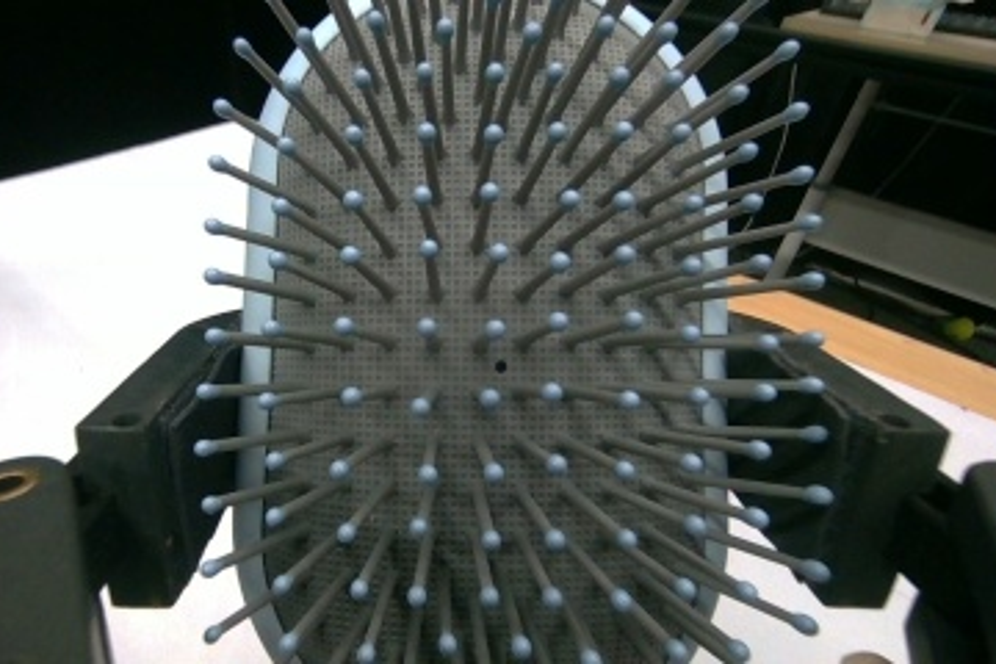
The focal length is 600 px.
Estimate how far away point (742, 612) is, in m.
0.214
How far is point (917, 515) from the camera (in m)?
0.066
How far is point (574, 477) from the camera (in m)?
0.081
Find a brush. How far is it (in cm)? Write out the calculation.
Pixel: (482, 504)
Edges: (208, 332), (726, 332)
Apparent size = 726 - 208 = 518 px
Physical size ~ 7.0 cm
Depth = focal length * physical size / apparent size = 600 * 7.0 / 518 = 8.1 cm
